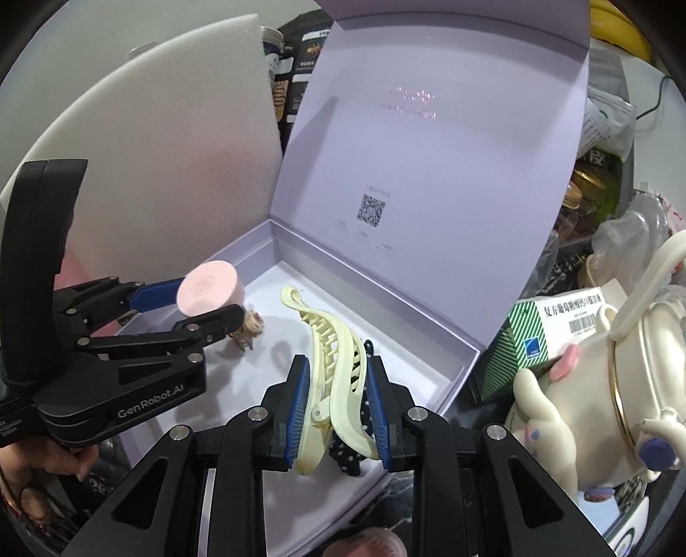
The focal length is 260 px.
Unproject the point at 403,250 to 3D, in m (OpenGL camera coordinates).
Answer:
(0.043, 0.028, -0.168)

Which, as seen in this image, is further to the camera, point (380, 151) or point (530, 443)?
point (380, 151)

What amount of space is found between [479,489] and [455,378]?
0.137 meters

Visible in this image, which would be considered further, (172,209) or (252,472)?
(172,209)

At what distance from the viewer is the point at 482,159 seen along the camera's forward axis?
12.1 cm

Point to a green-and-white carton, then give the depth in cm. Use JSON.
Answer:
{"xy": [540, 334], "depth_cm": 12.6}

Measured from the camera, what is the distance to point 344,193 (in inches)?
7.39

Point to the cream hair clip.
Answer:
(332, 377)

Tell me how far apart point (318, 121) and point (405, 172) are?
9.7 centimetres

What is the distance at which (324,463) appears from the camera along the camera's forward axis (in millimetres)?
159

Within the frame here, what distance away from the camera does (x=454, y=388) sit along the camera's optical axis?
14.4 centimetres

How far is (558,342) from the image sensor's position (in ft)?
0.403

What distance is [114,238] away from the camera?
18.5 cm

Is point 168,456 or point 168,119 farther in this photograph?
point 168,119

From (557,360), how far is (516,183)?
0.372 ft

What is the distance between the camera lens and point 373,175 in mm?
170

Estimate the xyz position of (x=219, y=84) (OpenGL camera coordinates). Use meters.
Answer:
(-0.091, 0.160, -0.140)

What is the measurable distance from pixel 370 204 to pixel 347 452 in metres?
0.167

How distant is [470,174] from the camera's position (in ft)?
0.421
